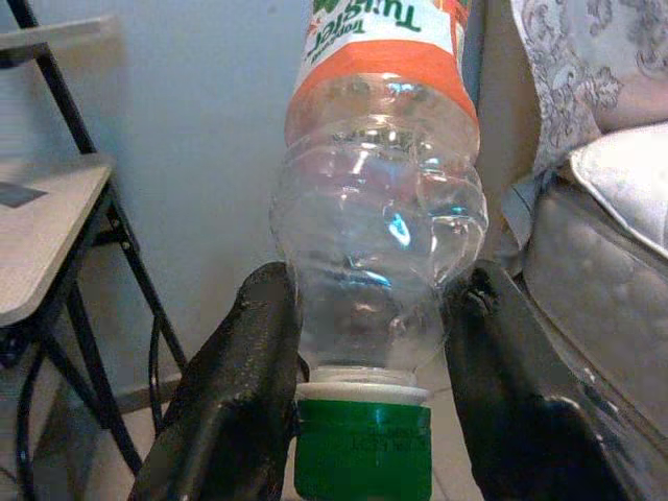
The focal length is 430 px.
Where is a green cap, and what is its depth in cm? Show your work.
Pixel: (365, 451)
Endpoints: (296, 450), (430, 450)
Apparent size = 430 - 296 = 134 px
Real size ~ 2.6 cm
Distance from the camera = focal length * real size / apparent size = 430 * 2.6 / 134 = 8.3 cm
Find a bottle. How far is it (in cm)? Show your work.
Pixel: (379, 209)
Endpoints: (282, 250), (478, 250)
Apparent size = 478 - 282 = 196 px
Real size ~ 4.2 cm
Distance from the camera = focal length * real size / apparent size = 430 * 4.2 / 196 = 9.2 cm
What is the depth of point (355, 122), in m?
0.10
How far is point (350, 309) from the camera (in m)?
0.08
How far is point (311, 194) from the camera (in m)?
0.09
